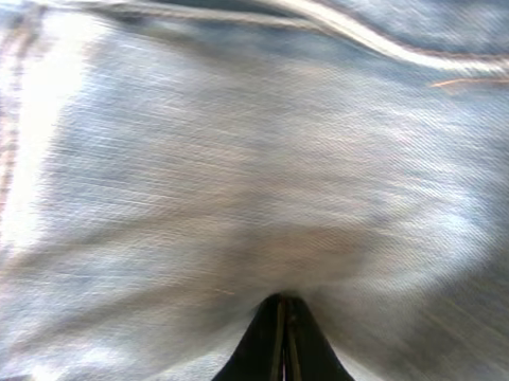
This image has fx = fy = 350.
Q1. Do you know how far the fingertips are from the jeans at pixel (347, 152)? (Unit: cm) No need to be exact. Reply in plain English.
A1. Measured at the fingertips, my distance to the jeans is 5 centimetres.

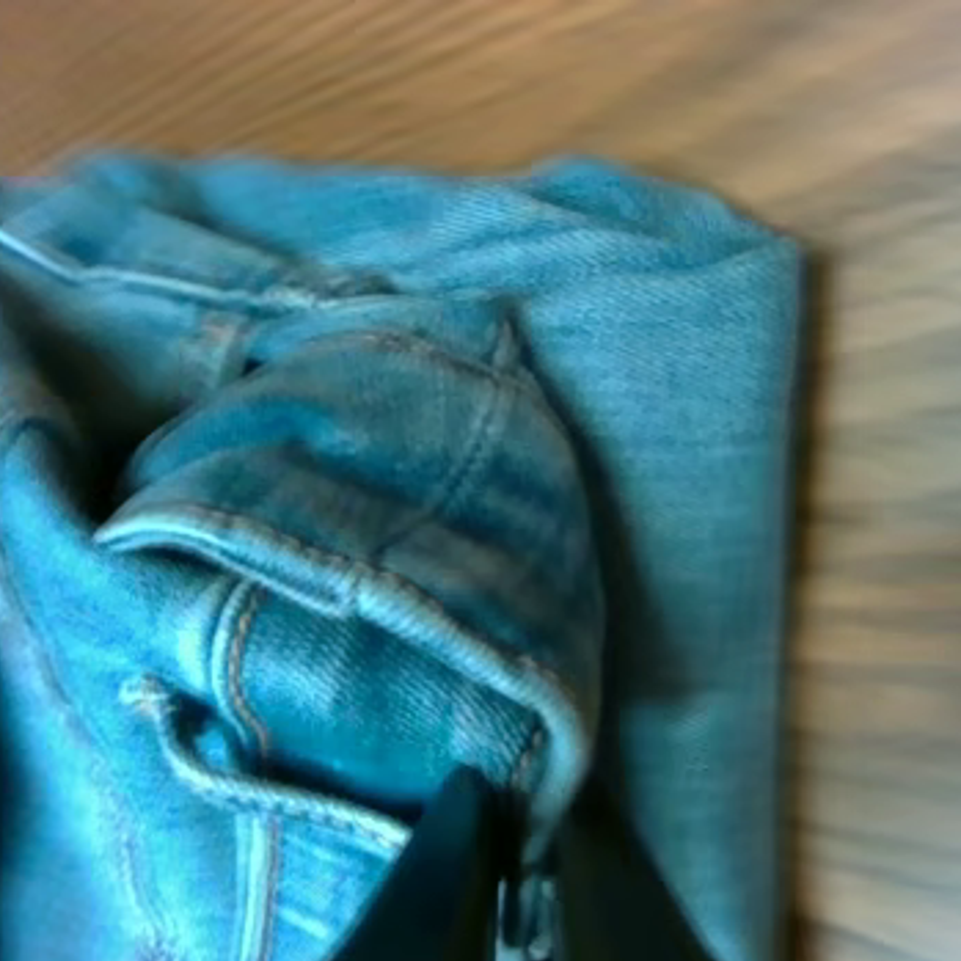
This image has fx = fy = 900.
Q2. Do you know how far the fingertips are from the jeans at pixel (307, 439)? (Unit: cm) No need to be exact. Reply in plain English.
A2. Measured at the fingertips, my distance to the jeans is 6 centimetres.

